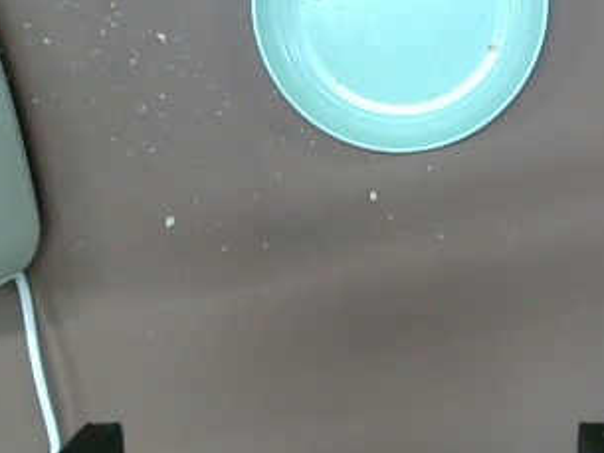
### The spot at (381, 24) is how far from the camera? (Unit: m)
I'd say 0.519 m.

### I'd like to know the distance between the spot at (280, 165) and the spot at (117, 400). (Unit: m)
About 0.228 m, straight-line.

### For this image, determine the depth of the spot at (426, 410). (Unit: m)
0.599 m from the camera.

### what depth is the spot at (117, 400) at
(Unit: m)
Approximately 0.632 m.

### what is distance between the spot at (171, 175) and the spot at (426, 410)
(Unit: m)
Somewhere around 0.263 m.

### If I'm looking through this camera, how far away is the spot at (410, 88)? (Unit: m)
0.528 m, roughly.

